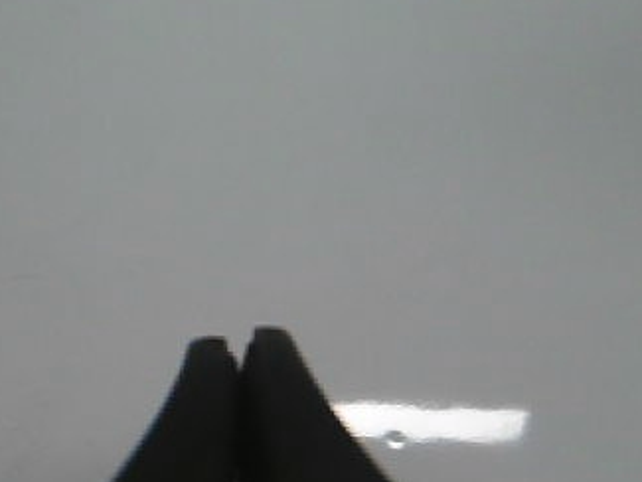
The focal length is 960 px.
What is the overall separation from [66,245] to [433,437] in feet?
0.381

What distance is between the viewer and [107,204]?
281 millimetres

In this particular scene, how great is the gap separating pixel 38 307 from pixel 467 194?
0.128 metres

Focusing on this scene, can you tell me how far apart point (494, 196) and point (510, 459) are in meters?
0.072

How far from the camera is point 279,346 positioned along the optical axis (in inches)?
4.37

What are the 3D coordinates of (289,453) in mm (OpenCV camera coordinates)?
(-3, 19, 88)

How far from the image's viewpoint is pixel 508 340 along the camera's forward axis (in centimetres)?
27.8

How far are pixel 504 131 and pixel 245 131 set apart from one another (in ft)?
0.250

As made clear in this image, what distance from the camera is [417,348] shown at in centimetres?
27.7

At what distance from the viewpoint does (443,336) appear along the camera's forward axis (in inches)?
10.94

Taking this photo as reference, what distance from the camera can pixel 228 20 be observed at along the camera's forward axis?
29.1cm

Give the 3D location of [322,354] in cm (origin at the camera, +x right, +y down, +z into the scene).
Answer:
(0.0, 3.1, 27.6)

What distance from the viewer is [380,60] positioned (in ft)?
0.954

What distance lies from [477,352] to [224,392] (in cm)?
18.7

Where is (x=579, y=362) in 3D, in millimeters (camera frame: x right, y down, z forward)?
(71, 33, 278)

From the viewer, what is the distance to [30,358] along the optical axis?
0.896 ft

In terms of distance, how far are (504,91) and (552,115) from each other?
0.050ft

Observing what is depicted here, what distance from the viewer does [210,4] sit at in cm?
29.2
